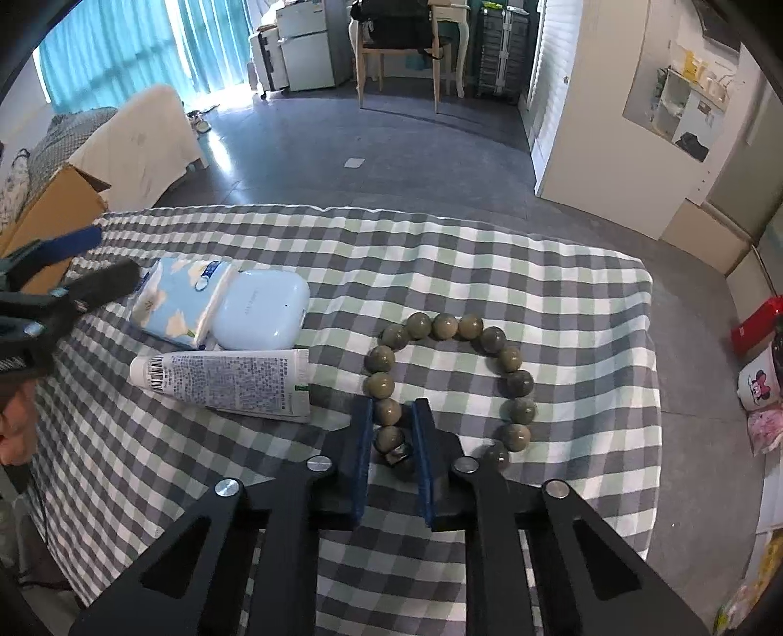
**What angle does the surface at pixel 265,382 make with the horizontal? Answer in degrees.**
23

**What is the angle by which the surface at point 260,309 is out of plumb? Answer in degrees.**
85

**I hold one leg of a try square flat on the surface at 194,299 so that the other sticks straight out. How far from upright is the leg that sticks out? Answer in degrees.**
5

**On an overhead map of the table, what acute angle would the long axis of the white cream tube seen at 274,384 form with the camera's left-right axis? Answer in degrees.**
2

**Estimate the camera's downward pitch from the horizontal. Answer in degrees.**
61

